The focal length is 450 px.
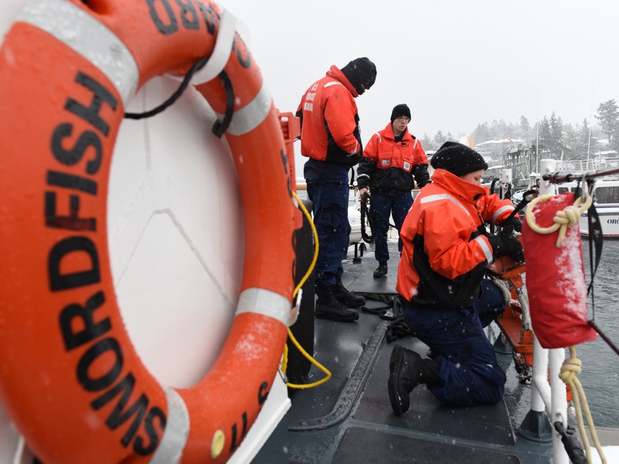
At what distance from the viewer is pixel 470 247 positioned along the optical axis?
2.11 m

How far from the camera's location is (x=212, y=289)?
149cm

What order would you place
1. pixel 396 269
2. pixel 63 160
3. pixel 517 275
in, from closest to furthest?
pixel 63 160
pixel 517 275
pixel 396 269

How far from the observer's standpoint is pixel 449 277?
7.11 feet

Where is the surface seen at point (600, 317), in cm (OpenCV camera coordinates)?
(253, 74, 396)

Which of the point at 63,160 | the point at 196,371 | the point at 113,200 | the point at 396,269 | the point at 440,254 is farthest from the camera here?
the point at 396,269

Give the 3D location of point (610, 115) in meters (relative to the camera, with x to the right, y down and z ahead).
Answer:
(37.46, -14.55, 56.73)

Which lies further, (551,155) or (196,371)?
(551,155)

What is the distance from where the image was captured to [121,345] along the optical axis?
858 millimetres

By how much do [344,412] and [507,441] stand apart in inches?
27.1

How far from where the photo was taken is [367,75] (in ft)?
10.9

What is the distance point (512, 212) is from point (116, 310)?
7.92ft

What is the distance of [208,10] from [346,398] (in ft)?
5.91

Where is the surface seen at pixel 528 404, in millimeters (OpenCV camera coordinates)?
(1044, 825, 2166)

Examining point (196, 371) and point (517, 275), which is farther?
point (517, 275)

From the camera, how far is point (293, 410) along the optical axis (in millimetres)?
2124

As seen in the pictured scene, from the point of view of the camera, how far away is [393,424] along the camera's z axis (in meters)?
2.01

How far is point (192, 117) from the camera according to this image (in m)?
1.36

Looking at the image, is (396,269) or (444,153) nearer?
(444,153)

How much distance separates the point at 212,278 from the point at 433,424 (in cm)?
125

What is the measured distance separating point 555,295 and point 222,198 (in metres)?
1.09

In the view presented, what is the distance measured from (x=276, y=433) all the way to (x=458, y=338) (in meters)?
1.02

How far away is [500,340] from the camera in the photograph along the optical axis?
2.94 m
